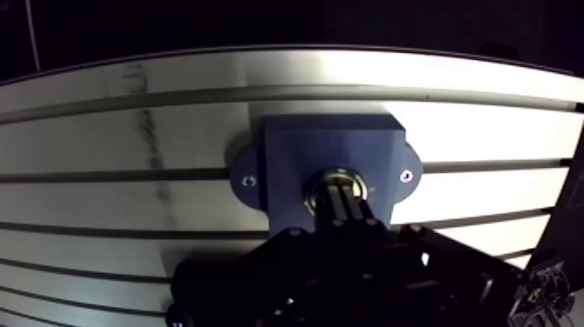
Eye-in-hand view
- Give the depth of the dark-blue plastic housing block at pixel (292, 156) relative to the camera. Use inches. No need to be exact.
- 7 inches
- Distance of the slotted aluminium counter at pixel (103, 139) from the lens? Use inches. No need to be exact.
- 8 inches
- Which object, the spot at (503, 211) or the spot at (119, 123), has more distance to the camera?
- The spot at (503, 211)
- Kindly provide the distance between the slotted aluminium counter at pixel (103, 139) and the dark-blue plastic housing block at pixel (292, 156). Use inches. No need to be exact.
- 5 inches
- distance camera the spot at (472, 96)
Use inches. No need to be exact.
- 7 inches
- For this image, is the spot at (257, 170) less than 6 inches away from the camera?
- Nope
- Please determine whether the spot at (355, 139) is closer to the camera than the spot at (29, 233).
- Yep
